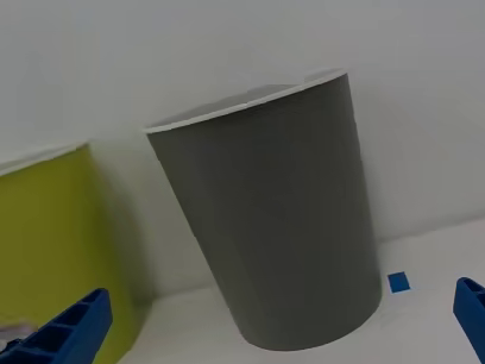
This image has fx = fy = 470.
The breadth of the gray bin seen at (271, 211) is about 6.5 inches.
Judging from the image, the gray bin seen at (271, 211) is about 11.3 inches long.
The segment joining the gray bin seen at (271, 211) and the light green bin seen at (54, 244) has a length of 8.7 inches.
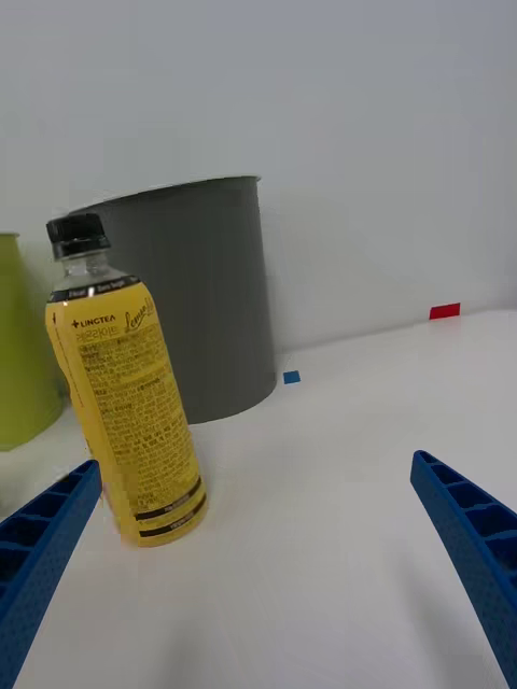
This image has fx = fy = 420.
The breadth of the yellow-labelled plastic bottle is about 2.3 inches.
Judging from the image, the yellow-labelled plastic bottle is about 8.0 inches long.
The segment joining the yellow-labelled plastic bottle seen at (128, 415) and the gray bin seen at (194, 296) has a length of 6.7 inches.
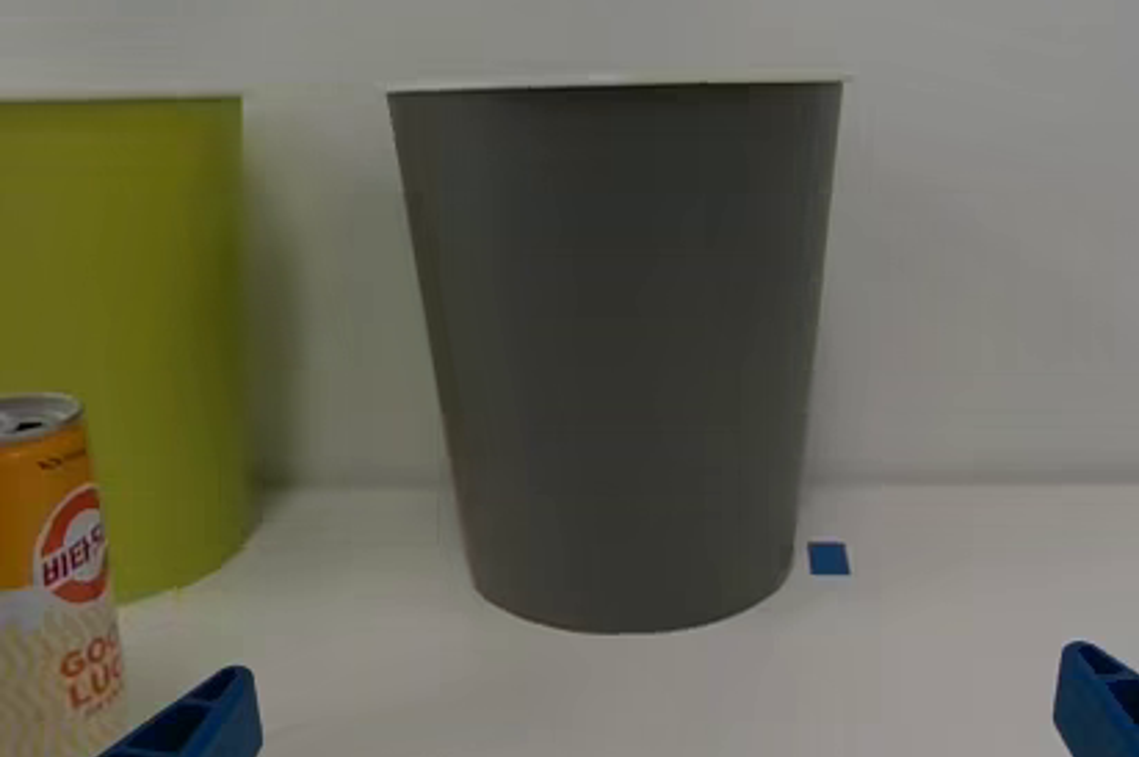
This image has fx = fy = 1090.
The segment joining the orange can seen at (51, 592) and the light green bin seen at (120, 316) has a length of 7.0 inches.
